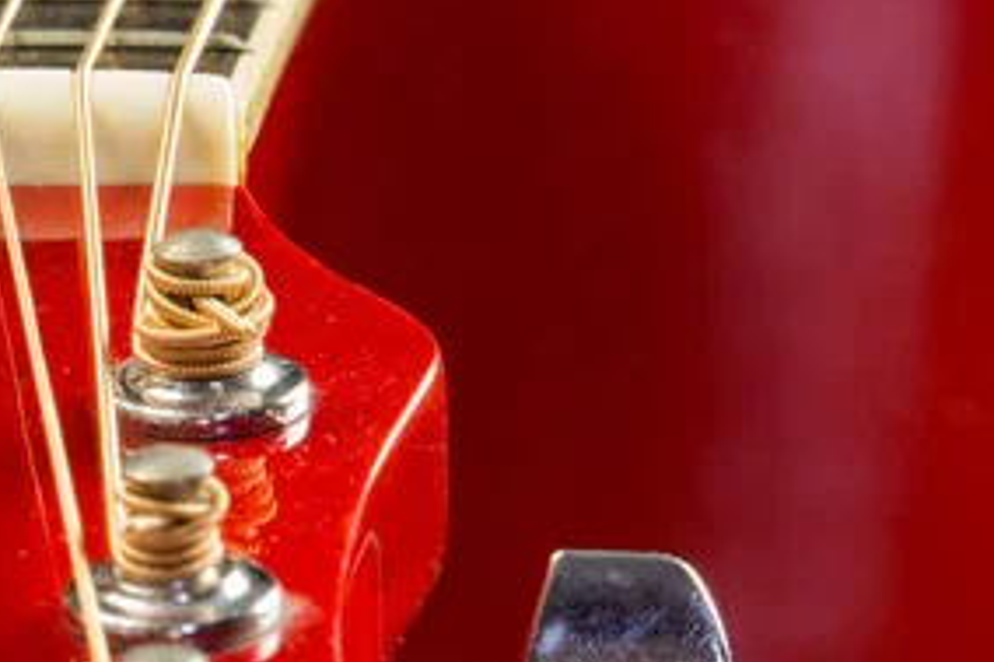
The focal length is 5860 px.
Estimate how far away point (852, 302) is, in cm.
61.3
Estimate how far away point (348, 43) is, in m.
0.61
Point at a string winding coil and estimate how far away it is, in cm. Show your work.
Pixel: (204, 316)
Edge pixels: (134, 338), (271, 295)
Span in pixels = √((271 − 134)² + (338 − 295)²) = 144 px
Real span ≈ 1.0 cm
Distance = focal length × real span ÷ span in pixels = 5860 × 1.0 ÷ 144 = 40.7 cm
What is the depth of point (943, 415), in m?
0.61
